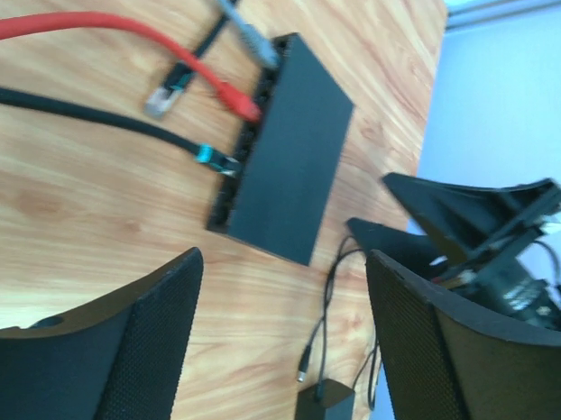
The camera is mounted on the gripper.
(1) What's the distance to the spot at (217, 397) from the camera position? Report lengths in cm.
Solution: The distance from the camera to the spot at (217, 397) is 27.0 centimetres.
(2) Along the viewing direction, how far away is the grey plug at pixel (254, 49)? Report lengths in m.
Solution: The grey plug at pixel (254, 49) appears at a camera distance of 0.245 metres.
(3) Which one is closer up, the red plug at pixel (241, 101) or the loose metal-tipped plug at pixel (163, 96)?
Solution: Looking at the red plug at pixel (241, 101) and the loose metal-tipped plug at pixel (163, 96), what sits nearer the lens is the loose metal-tipped plug.
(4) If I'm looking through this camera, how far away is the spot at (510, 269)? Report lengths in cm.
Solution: The distance between the lens and the spot at (510, 269) is 25.5 centimetres.
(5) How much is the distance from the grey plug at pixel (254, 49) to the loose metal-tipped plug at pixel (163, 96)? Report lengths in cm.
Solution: Measured point to point, the grey plug at pixel (254, 49) and the loose metal-tipped plug at pixel (163, 96) are 8.0 centimetres apart.
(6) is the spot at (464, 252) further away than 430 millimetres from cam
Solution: No.
